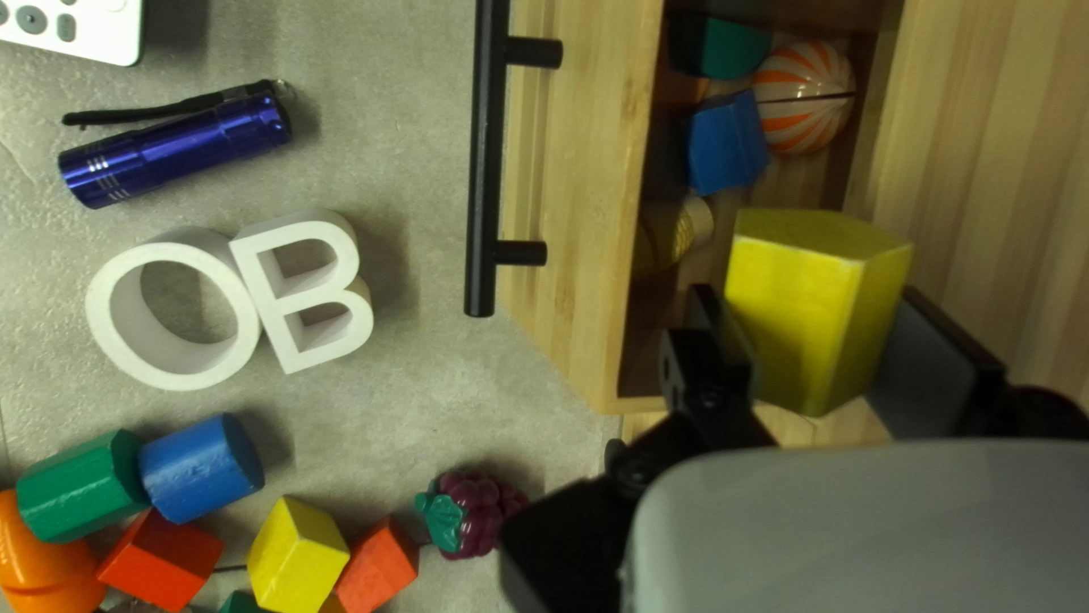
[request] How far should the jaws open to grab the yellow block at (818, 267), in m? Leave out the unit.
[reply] 0.039
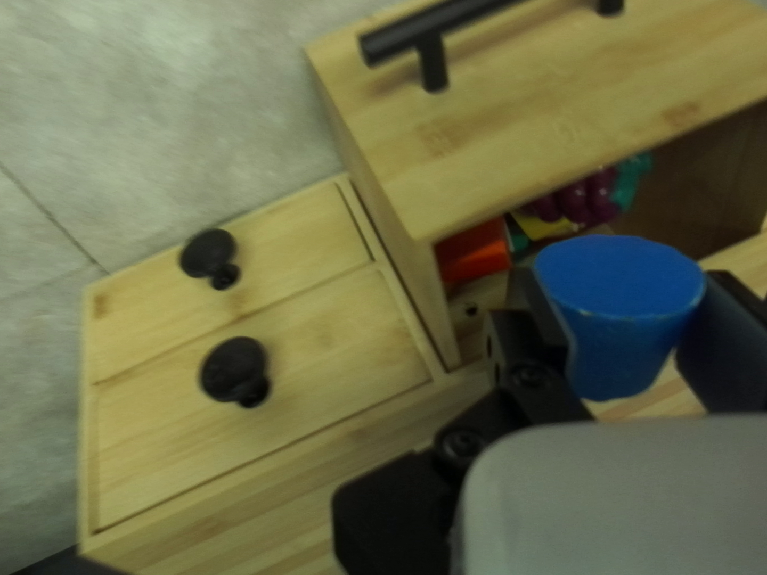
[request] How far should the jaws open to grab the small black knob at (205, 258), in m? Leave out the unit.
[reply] 0.029
